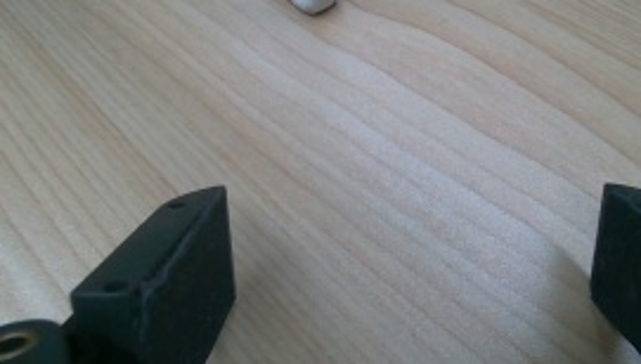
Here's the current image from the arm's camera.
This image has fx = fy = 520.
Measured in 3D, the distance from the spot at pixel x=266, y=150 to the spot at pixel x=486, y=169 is 5.1 cm.
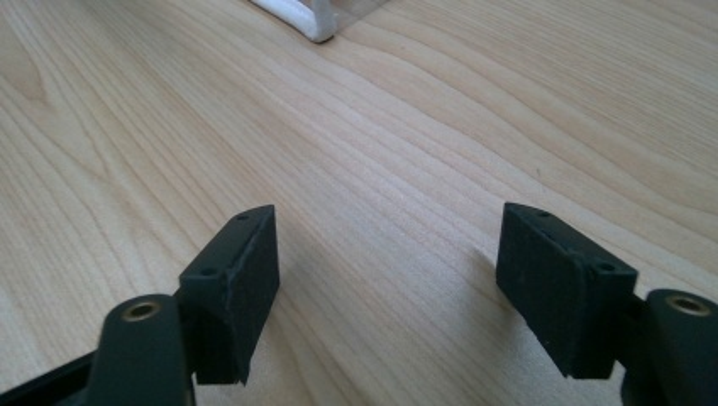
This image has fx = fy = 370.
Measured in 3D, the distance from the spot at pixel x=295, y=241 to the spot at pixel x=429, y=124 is 6.5 cm.
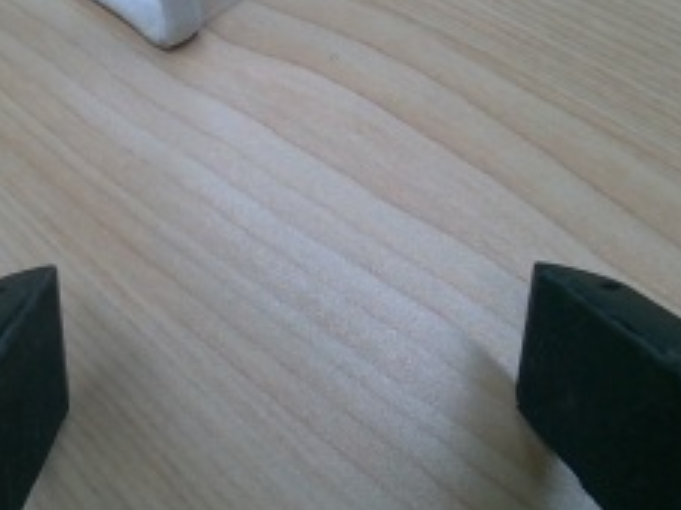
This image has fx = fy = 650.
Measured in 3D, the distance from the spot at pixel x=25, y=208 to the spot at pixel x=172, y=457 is 5.4 cm.
